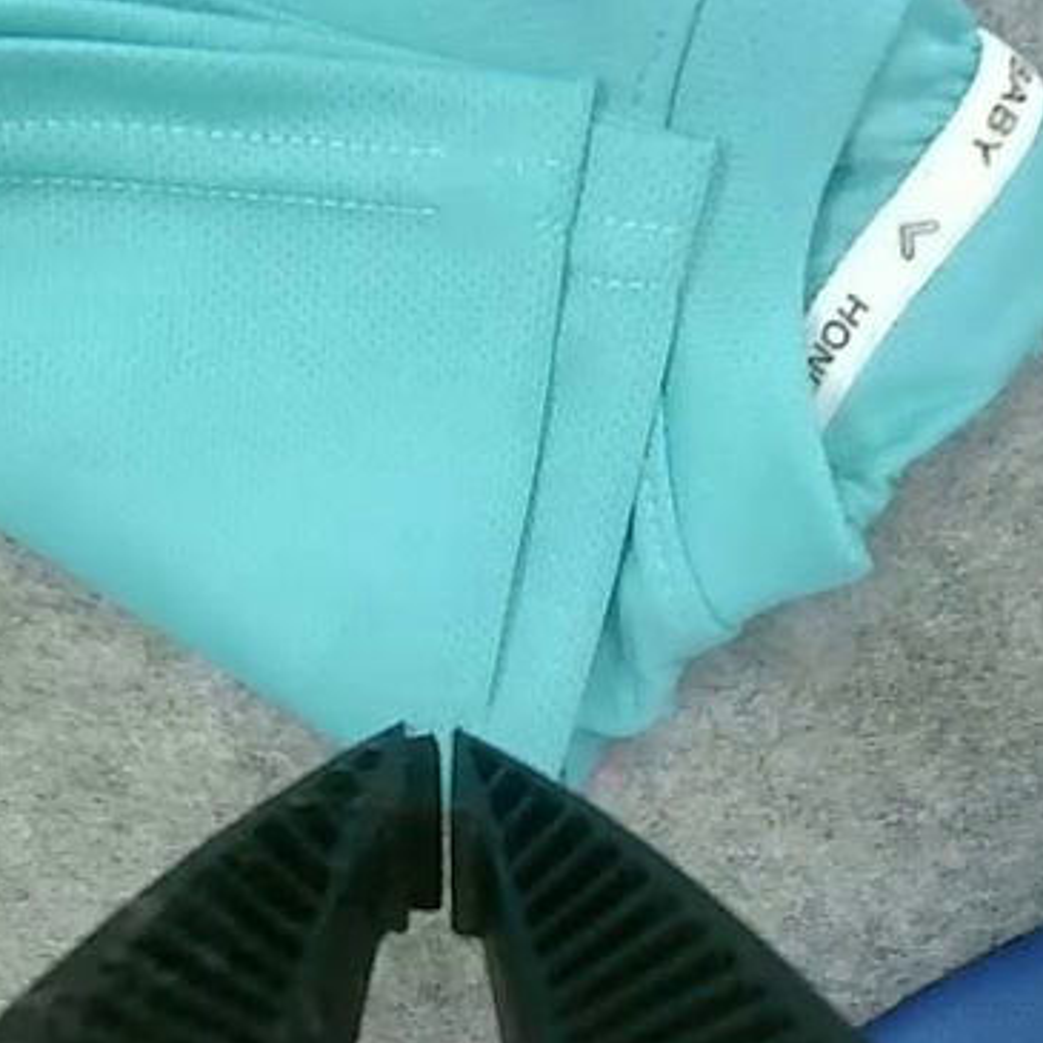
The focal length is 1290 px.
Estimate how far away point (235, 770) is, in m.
0.203
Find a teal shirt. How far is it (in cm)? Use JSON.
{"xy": [338, 284], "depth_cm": 16.3}
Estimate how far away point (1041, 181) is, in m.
0.161
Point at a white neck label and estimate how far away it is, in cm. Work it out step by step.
Position in the image: (952, 184)
Endpoints: (815, 397), (1025, 60)
Size in pixels = √((1025 − 815)² + (397 − 60)²) = 397 px
Actual size ≈ 4.7 cm
Distance from the camera = focal length × actual size / size in pixels = 1290 × 4.7 / 397 = 15.3 cm
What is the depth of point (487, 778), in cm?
12.7
